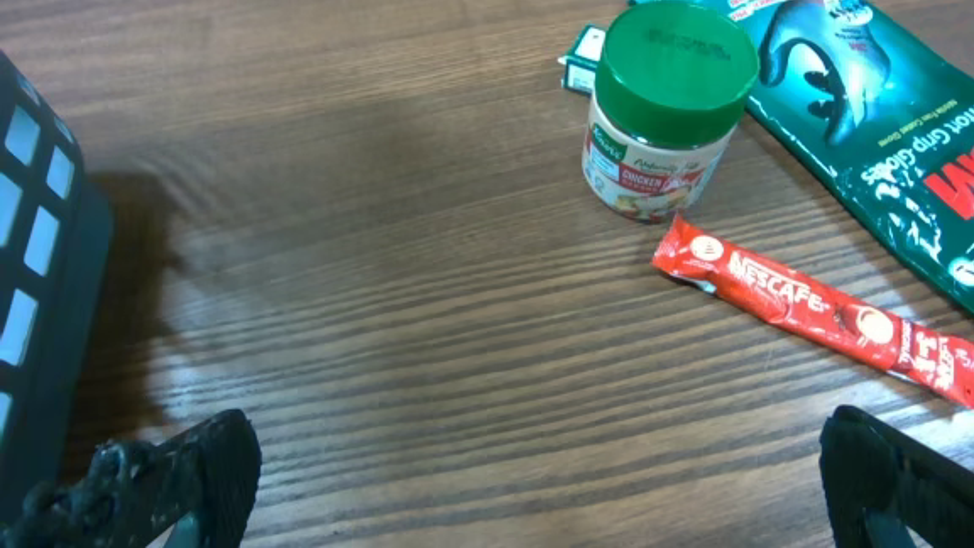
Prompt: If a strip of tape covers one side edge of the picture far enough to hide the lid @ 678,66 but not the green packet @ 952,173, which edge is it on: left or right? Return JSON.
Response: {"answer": "left"}

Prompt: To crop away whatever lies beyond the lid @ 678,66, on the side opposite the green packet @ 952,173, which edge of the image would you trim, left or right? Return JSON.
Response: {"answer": "left"}

